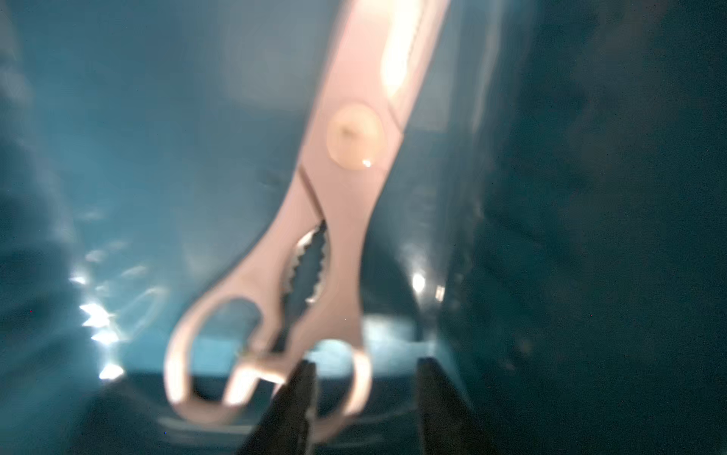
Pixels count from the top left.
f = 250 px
[INFO] distance from camera to the point at (157,350) (cm): 10.3
[INFO] farther from camera (the point at (226,310) vs the point at (473,430)): point at (226,310)
[INFO] depth of the point at (236,98) (cm): 7.5
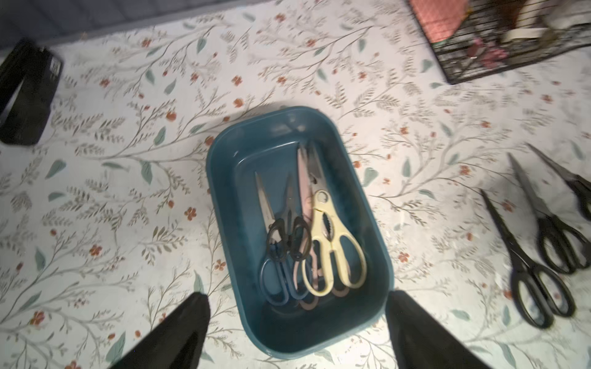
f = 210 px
[INFO] distance from camera to the point at (443,18) (cm): 34.3
[INFO] farther from camera (the point at (420,29) vs the point at (206,218)): point at (420,29)
[INFO] depth of the point at (448,78) (cm): 35.5
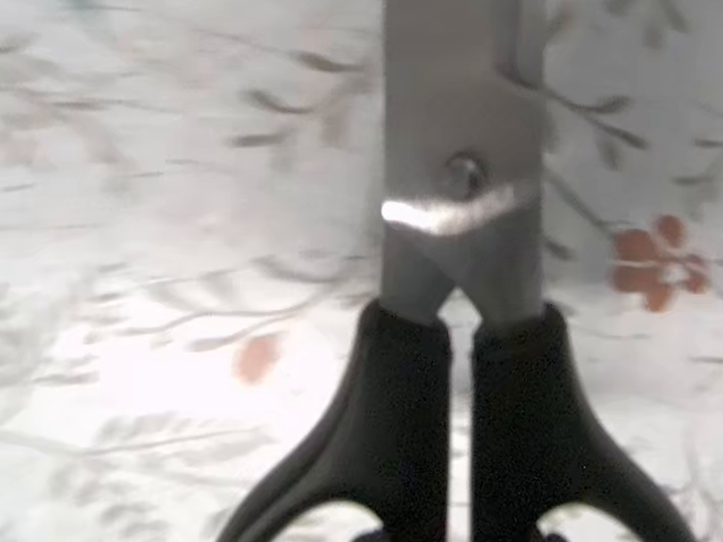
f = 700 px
[INFO] distance from camera to the point at (484,354) (cm): 8.8
[INFO] farther from camera (the point at (104,87) vs the point at (516,527)): point at (104,87)
[INFO] depth of the point at (599,310) (cm): 13.4
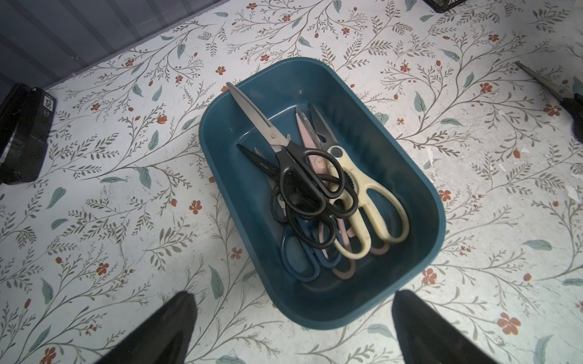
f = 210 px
[INFO] distance from camera to the point at (209,222) (cm): 26.0
[INFO] farther from camera (the point at (264,229) vs the point at (220,61)): point at (220,61)
[INFO] depth of the point at (519,275) (cm): 20.8
